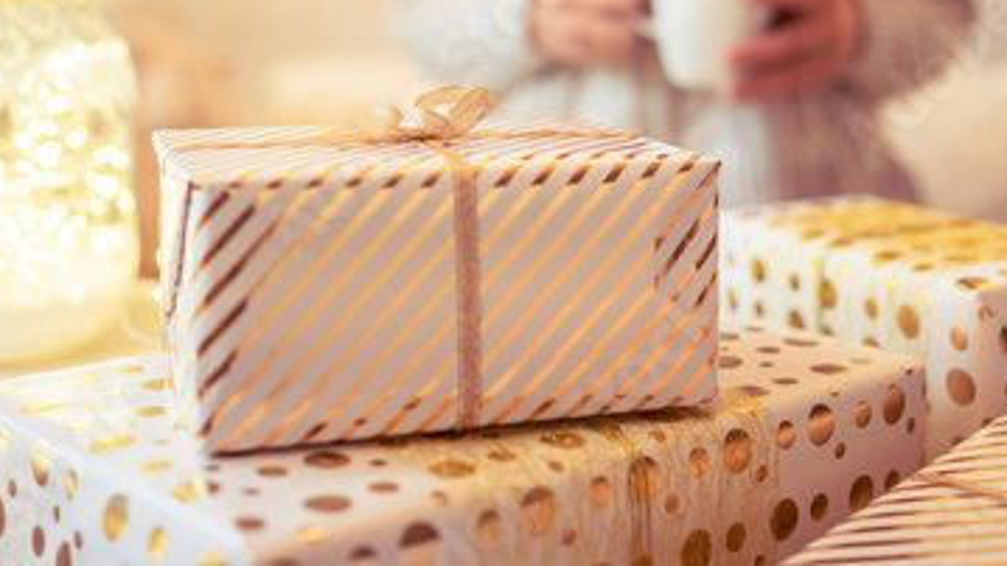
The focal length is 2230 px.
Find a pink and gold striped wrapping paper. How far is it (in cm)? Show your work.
Pixel: (380, 278)
Edge pixels: (166, 290), (711, 267)
Apparent size = √((711 − 166)² + (290 − 267)²) = 545 px
True size ≈ 21.1 cm
Distance from the camera = focal length × true size / apparent size = 2230 × 21.1 / 545 = 86.3 cm
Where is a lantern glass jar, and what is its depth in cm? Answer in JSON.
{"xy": [12, 152], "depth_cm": 110.3}
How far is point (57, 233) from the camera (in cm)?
110.7
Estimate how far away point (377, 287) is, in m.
0.861
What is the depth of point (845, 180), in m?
1.620
